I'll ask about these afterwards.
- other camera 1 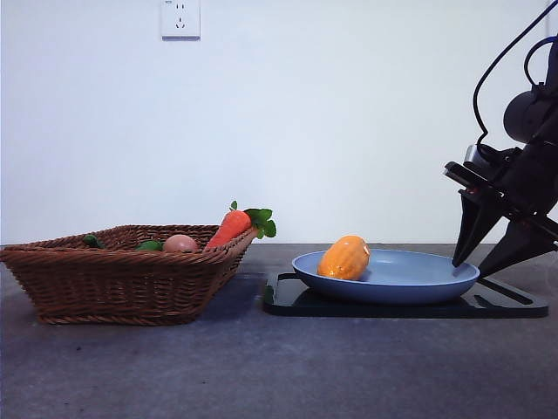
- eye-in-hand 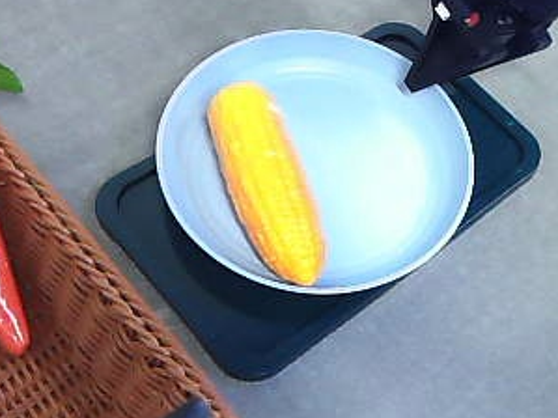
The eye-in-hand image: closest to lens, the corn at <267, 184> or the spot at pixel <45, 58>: the corn at <267, 184>
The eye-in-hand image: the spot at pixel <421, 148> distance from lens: 58.3 cm
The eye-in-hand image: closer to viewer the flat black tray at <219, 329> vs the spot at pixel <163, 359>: the spot at pixel <163, 359>
